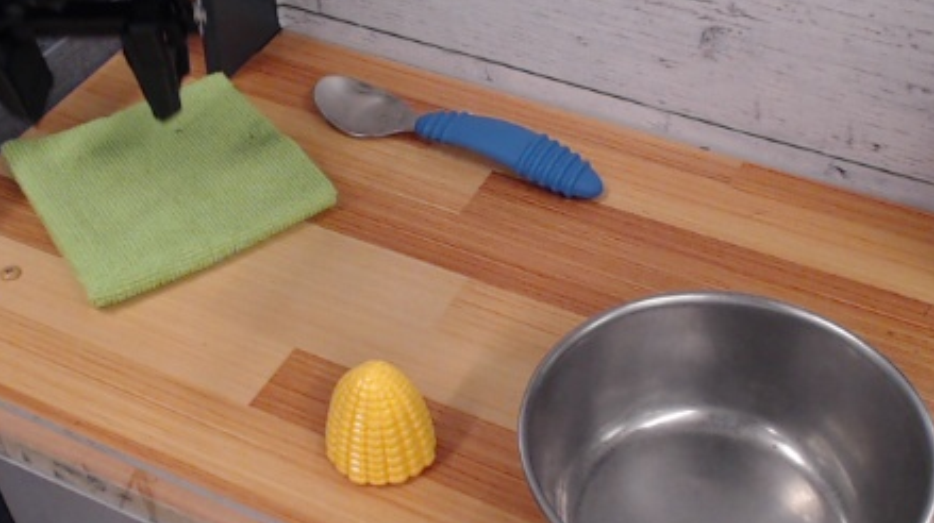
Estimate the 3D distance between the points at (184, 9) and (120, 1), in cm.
2.6
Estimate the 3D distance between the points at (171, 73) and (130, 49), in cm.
1.8
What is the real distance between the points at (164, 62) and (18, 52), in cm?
6.6
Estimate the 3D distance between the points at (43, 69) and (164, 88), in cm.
6.5
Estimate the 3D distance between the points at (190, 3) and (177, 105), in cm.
4.4
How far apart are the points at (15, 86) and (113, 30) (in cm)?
5.0
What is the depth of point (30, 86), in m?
0.502
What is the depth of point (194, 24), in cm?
46.5
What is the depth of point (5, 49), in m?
0.482
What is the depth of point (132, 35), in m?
0.458
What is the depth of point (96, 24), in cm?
46.8
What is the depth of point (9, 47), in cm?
48.5
